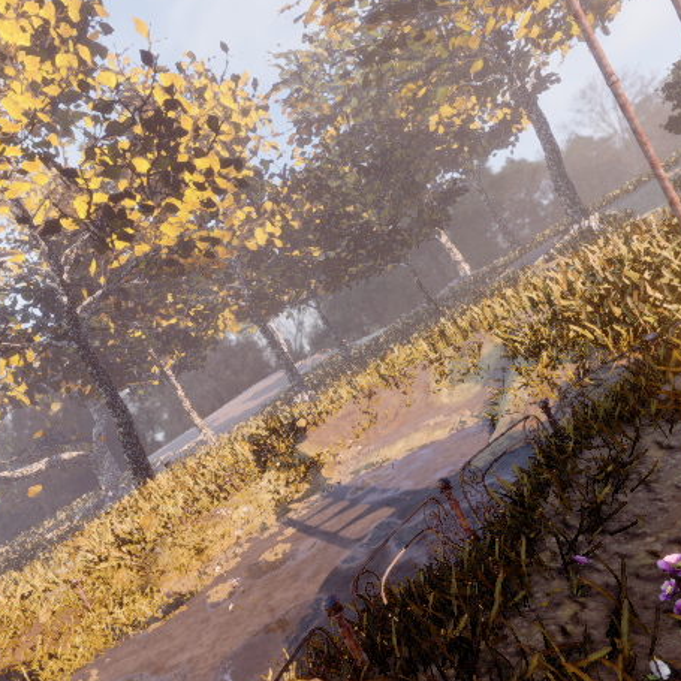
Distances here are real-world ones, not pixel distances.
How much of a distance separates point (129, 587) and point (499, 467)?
10852 mm

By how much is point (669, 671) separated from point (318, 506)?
11352 mm

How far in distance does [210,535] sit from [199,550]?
0.63m

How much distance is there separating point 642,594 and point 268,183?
154 ft

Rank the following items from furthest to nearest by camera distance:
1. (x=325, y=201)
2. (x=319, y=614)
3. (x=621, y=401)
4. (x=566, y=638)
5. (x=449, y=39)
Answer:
(x=325, y=201), (x=449, y=39), (x=319, y=614), (x=621, y=401), (x=566, y=638)

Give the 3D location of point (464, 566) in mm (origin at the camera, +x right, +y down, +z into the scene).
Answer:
(1119, 2055, 4146)

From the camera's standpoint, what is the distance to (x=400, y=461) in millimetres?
13175

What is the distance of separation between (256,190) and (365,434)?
102 ft

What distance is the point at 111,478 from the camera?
5516cm

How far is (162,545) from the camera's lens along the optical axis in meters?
14.1

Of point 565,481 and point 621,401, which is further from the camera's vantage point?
point 621,401

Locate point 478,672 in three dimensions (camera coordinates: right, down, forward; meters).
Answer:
(0.90, 2.17, 2.93)

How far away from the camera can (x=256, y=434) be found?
17.8 meters

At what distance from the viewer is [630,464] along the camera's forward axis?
4.48m

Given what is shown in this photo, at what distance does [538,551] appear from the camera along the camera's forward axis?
13.2ft

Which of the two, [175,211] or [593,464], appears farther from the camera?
[175,211]

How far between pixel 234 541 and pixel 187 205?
19.3 m

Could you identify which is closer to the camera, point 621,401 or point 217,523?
point 621,401

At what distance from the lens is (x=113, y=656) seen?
9435mm

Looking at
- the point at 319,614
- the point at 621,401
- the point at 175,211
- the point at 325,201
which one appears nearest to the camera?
the point at 621,401

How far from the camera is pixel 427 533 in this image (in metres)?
7.60

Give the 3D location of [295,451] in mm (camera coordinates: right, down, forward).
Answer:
(-1628, 4065, 16931)

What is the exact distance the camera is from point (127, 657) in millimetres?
8911
